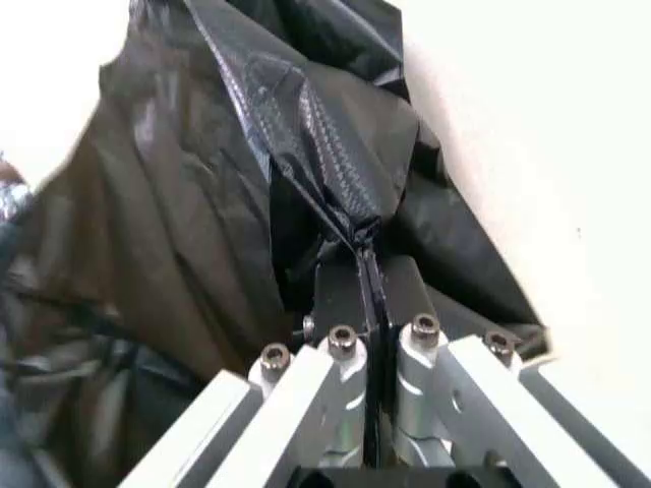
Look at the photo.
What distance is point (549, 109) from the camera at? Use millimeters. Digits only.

302

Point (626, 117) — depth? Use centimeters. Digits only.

28.7

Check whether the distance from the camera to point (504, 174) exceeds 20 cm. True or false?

true

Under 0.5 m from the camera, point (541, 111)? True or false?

true

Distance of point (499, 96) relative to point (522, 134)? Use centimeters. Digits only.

3.7

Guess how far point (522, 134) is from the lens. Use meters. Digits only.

0.319

